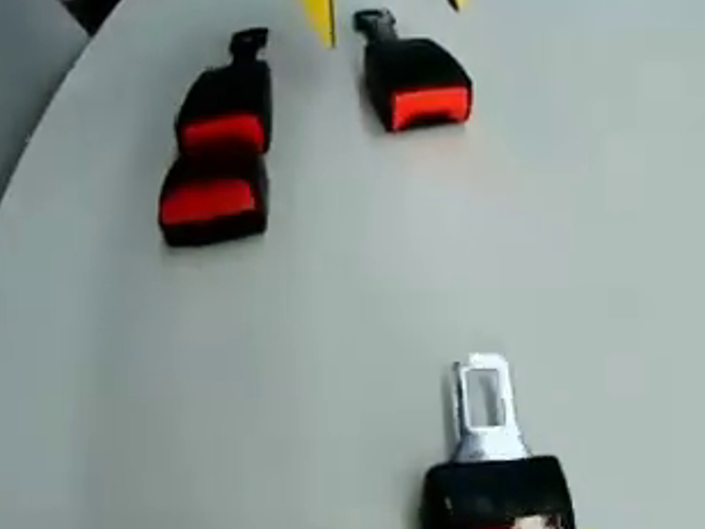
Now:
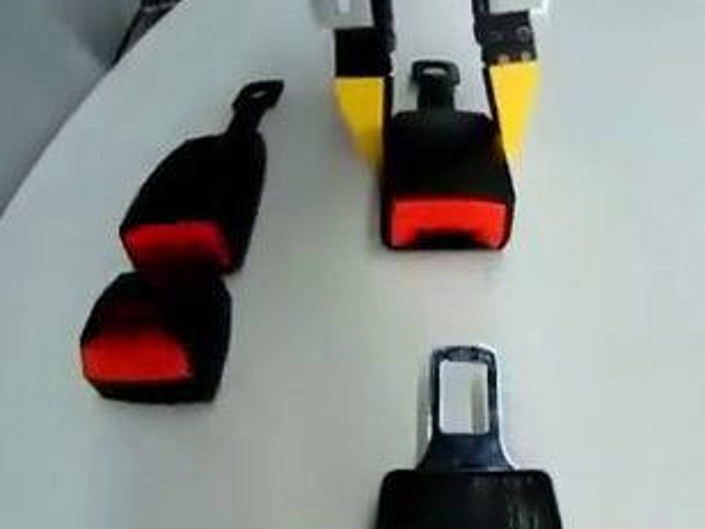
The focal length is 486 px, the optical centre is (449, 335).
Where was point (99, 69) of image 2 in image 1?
[84, 36]
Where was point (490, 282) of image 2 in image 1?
[451, 144]
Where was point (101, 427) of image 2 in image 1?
[175, 273]
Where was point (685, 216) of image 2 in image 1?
[588, 100]
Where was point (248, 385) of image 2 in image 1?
[289, 221]
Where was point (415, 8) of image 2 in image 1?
out of view
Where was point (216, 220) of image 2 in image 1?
[254, 113]
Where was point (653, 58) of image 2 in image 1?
out of view
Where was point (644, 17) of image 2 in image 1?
out of view
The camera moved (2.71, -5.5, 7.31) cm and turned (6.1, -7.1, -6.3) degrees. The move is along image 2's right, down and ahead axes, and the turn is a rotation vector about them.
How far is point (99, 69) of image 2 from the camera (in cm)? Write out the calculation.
In image 1: (84, 36)
Lens distortion: too large to triangulate
Estimated depth ≈ 29.0 cm
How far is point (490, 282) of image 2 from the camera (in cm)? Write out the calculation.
In image 1: (451, 144)
Lens distortion: too large to triangulate
Estimated depth ≈ 18.8 cm
